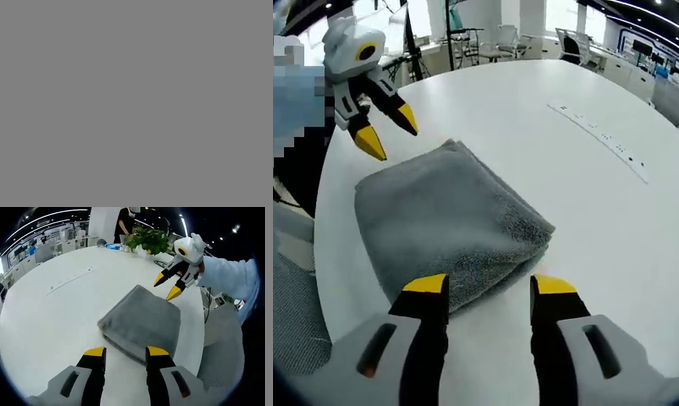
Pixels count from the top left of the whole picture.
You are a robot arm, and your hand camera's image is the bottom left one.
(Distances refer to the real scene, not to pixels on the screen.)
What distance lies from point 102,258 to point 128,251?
0.339 m

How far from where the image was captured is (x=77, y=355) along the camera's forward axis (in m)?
0.143

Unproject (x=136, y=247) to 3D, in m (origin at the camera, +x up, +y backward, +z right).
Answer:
(0.559, -0.677, 0.065)

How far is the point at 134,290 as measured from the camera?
24.8 centimetres

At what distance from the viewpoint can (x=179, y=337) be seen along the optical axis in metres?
0.220

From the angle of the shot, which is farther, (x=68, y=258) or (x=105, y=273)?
(x=68, y=258)

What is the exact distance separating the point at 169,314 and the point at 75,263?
56.8 cm

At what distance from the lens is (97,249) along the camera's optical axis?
0.694 m

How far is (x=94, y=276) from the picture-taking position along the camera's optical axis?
0.343m

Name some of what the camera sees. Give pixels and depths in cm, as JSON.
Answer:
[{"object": "white table", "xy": [54, 311], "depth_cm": 19.4}]

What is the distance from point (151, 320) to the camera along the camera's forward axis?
0.607 feet

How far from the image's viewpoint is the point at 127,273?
40.1cm

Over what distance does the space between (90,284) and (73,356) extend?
0.823 ft

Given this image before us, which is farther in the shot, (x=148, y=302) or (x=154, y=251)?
(x=154, y=251)

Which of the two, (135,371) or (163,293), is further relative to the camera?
(163,293)

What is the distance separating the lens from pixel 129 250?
69.2 cm

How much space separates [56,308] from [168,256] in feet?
5.184

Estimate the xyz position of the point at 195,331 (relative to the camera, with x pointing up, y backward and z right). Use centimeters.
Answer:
(-8.5, -24.5, 24.1)
